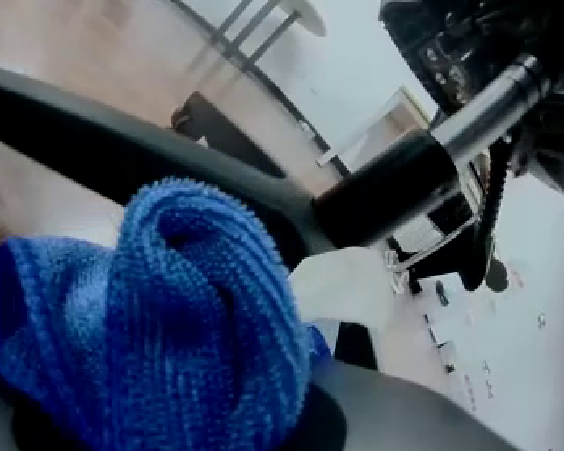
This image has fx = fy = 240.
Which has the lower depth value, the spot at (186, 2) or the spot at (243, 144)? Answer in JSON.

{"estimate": "spot at (243, 144)"}

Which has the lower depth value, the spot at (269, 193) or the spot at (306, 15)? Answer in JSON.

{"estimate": "spot at (269, 193)"}

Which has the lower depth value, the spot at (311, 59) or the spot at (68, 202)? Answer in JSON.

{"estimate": "spot at (68, 202)"}

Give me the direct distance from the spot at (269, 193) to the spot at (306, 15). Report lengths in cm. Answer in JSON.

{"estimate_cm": 237.5}

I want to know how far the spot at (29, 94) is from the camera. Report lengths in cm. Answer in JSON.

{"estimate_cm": 7.1}

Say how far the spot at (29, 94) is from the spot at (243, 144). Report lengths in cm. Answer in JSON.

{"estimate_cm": 20.2}

